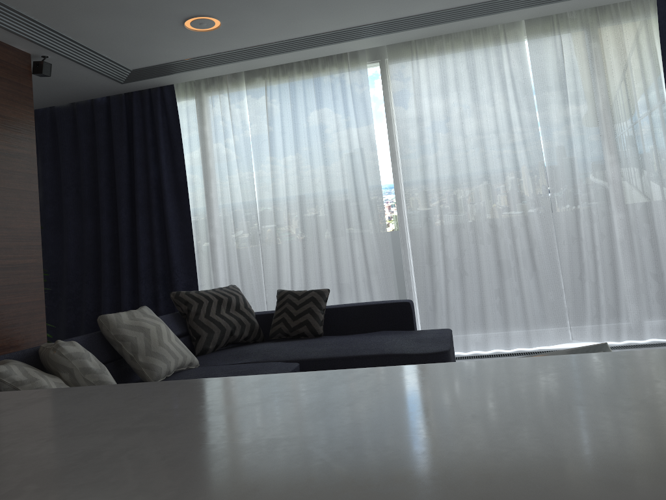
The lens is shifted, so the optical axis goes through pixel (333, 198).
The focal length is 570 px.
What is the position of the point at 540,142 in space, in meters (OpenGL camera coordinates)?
(1.62, 0.44, -4.49)

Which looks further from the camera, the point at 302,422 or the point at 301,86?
the point at 301,86

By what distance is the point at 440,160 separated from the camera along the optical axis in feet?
15.3

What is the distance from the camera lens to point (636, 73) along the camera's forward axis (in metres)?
4.41

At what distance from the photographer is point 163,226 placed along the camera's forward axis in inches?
204

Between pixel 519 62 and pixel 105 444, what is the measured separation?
4658mm

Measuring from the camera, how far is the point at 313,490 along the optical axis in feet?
0.90

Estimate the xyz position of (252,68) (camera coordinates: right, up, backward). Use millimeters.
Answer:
(-695, 1129, -4967)

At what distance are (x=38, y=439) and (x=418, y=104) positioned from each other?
445cm

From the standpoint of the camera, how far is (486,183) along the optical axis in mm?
4519

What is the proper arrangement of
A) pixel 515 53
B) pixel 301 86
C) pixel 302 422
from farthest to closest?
1. pixel 301 86
2. pixel 515 53
3. pixel 302 422

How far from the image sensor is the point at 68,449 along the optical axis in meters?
0.39

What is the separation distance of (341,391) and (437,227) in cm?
427

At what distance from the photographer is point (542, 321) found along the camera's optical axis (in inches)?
173

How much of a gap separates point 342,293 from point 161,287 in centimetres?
163

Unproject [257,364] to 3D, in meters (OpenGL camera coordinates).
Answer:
(-0.43, -0.94, -3.24)

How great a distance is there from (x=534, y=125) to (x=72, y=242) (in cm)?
418

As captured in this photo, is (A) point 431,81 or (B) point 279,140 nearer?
(A) point 431,81

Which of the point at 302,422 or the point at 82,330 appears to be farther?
the point at 82,330

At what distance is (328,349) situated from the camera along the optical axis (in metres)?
3.43

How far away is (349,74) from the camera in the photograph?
488 centimetres

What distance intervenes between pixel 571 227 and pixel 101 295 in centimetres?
409

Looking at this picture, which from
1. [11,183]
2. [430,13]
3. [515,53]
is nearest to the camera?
[11,183]
